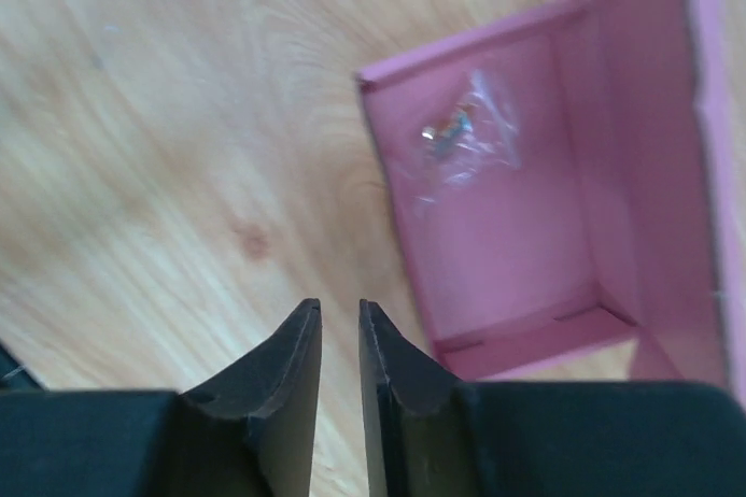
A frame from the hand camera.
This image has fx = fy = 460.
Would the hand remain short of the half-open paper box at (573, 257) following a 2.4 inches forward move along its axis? no
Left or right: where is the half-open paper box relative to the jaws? right
